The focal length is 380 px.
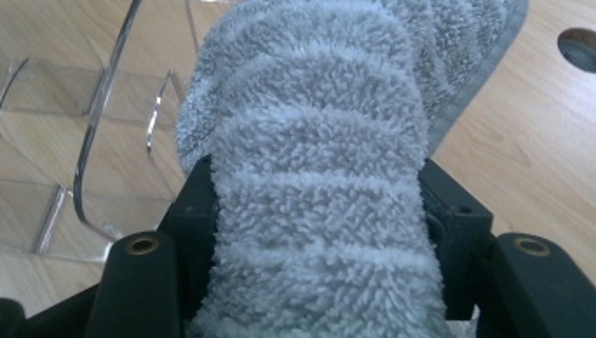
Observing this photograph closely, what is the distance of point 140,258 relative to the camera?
65mm

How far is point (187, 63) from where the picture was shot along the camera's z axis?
0.29 m

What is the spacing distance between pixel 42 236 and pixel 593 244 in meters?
0.36

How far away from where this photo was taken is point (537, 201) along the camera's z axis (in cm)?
27.1

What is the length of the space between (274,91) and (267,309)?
0.04 m

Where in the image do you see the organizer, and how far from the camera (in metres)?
(40, 124), 0.264 metres

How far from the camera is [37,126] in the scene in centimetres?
26.4

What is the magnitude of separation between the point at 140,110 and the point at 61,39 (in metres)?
0.10

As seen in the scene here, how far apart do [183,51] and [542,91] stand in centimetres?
28.9

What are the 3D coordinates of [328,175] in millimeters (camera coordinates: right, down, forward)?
(6, 1, 72)

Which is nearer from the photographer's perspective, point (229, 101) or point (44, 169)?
point (229, 101)

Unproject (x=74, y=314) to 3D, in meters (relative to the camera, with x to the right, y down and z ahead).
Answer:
(-0.037, 0.024, 0.061)

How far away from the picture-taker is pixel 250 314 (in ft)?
0.21

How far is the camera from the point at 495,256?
0.231 feet

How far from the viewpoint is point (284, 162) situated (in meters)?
0.07

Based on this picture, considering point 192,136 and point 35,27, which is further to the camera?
point 35,27

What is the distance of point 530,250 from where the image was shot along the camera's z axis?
0.07 m

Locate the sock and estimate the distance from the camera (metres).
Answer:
(319, 124), 0.076 metres

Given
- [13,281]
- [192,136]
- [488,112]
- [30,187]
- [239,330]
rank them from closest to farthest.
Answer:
[239,330]
[192,136]
[13,281]
[30,187]
[488,112]
